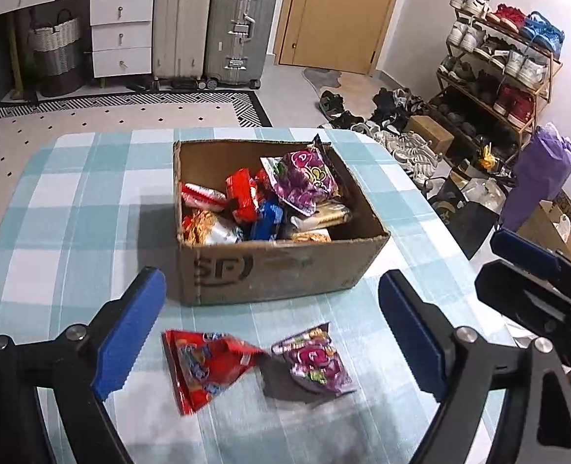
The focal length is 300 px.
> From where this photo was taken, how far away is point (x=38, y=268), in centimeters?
It's about 28.6 centimeters away.
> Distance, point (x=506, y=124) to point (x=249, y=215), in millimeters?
About 1547 millimeters.
